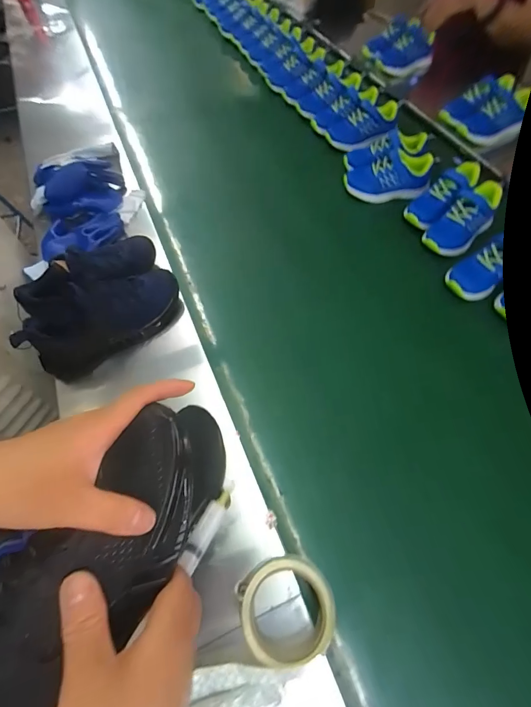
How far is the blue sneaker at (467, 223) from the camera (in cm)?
69.0
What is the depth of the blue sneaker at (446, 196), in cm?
71.6
